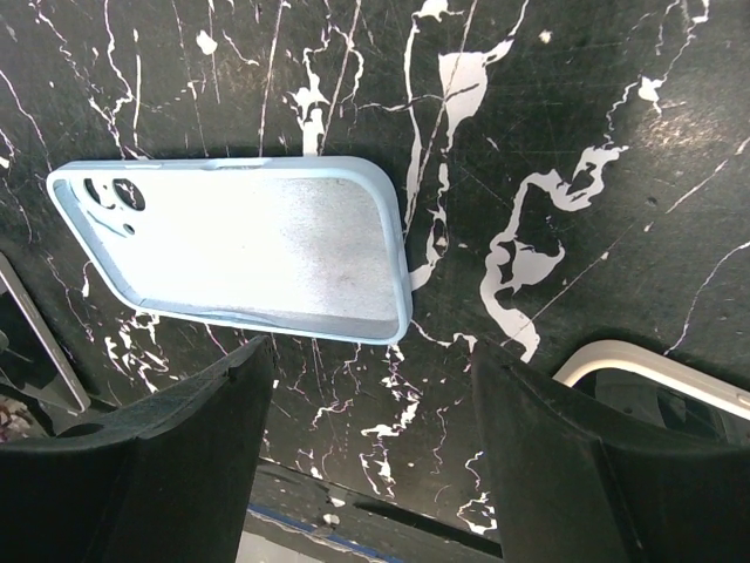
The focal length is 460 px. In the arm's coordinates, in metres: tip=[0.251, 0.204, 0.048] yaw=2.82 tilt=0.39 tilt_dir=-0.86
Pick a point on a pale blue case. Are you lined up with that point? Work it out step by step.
Pale blue case: pixel (234, 246)
Going straight down, the gripper lands at: (398, 292)
Offset right in the picture ≈ -0.072 m
Offset up in the picture ≈ 0.002 m
Picture right, in the arm's axes = (cos(yaw), sin(yaw)) = (cos(2.82), sin(2.82)) = (-0.949, 0.316)
Picture up, in the arm's axes = (-sin(yaw), cos(yaw)) = (-0.316, -0.949)
Move = offset right · picture right + offset up · picture up = -0.072 · (-0.949, 0.316) + 0.002 · (-0.316, -0.949) = (0.068, -0.025) m
Target = tip + move = (0.251, 0.204) + (0.068, -0.025) = (0.319, 0.179) m
Length of the move = √(0.068² + (-0.025)²) = 0.072 m
Lined up (within 0.02 m)? 0.072 ≥ 0.02, so no
